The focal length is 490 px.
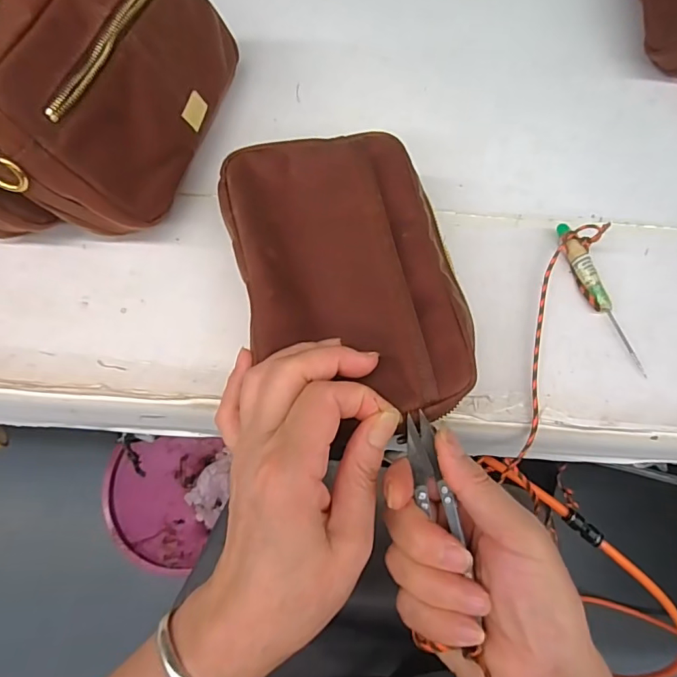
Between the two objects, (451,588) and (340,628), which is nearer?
(451,588)

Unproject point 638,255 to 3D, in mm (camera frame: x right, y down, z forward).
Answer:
(219, -60, 331)

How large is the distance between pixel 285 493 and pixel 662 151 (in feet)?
1.30

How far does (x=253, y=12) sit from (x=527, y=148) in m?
0.28

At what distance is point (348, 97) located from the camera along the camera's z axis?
1.332 feet

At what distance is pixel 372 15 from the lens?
0.45 meters

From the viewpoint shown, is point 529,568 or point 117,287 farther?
point 117,287

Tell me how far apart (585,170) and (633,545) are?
0.91 metres

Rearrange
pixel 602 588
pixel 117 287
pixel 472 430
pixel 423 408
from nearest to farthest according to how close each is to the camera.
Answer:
pixel 423 408 < pixel 472 430 < pixel 117 287 < pixel 602 588

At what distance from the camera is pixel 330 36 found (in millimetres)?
439

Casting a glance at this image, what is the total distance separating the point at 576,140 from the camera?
1.234 ft

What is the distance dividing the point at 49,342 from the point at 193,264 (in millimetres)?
101

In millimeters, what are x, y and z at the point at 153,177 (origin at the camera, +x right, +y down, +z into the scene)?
(-120, -107, 330)

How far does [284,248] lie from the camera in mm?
284

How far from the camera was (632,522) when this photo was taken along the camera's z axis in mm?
961

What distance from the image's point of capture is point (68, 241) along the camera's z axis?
1.208 ft

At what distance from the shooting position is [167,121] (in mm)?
333

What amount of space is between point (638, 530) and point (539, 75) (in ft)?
3.08

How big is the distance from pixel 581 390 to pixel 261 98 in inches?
13.38

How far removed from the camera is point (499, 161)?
1.216ft

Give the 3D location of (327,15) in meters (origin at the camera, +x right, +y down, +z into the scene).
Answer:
(-0.009, -0.307, 0.449)

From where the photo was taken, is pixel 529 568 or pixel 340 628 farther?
pixel 340 628

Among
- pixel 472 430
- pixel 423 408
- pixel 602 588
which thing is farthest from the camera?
pixel 602 588
